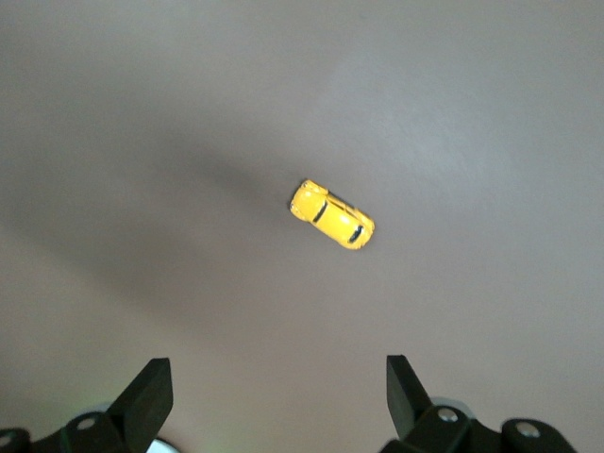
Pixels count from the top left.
- Give the depth of the yellow beetle car located at column 313, row 205 relative to the camera. Give it in cm.
- I'd say 43.0 cm.
- How wide is the yellow beetle car located at column 313, row 205, so I know how far to open the claw? Give it in cm.
- The yellow beetle car located at column 313, row 205: about 4.5 cm.
- Quick question, how long is the yellow beetle car located at column 313, row 205? Give it in cm.
- Somewhere around 10.4 cm.
